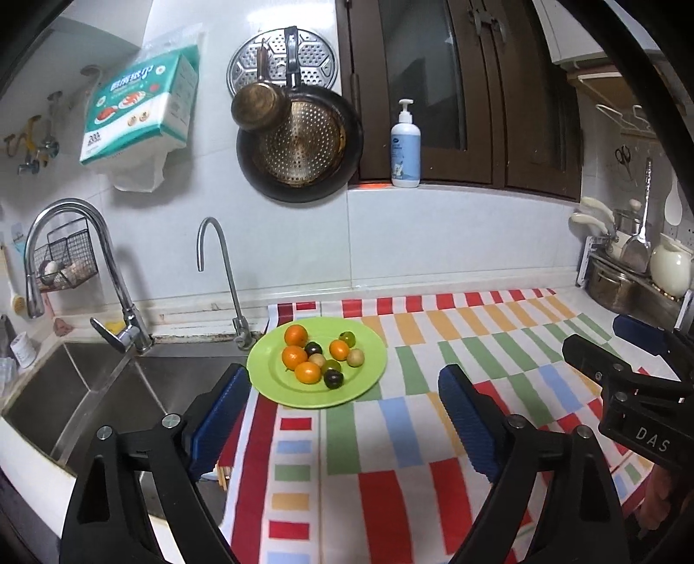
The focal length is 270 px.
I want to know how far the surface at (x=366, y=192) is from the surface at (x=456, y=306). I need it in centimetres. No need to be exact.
The distance is about 31 centimetres.
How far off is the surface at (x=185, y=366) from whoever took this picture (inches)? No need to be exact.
Its depth is about 17 inches.
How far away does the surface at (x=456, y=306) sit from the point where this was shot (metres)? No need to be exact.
I'd say 0.56 metres.
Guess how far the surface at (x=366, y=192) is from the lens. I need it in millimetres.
I'd estimate 482 millimetres.
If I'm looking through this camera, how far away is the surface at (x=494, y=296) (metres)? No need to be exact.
Close to 0.57 metres.
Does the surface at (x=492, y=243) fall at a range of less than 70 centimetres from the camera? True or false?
true
